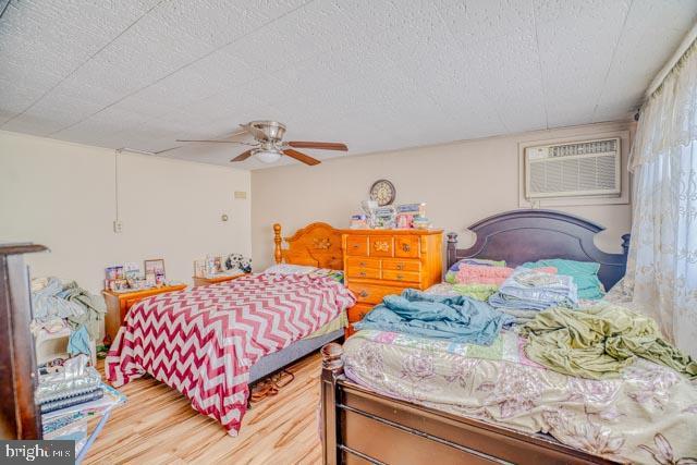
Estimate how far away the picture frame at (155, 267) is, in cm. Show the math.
Opposite edges: (143, 267), (165, 267)
Actual size ~ 27.2 cm
Size in pixels = 165 - 143 = 22 px
Focal length ~ 310 px
Depth = focal length * actual size / size in pixels = 310 * 27.2 / 22 = 383.3 cm
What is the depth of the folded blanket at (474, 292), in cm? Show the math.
Opposite edges: (451, 288), (496, 289)
Actual size ~ 36.7 cm
Size in pixels = sqrt((496 - 451)**2 + (289 - 288)**2) = 45 px
Depth = focal length * actual size / size in pixels = 310 * 36.7 / 45 = 252.8 cm
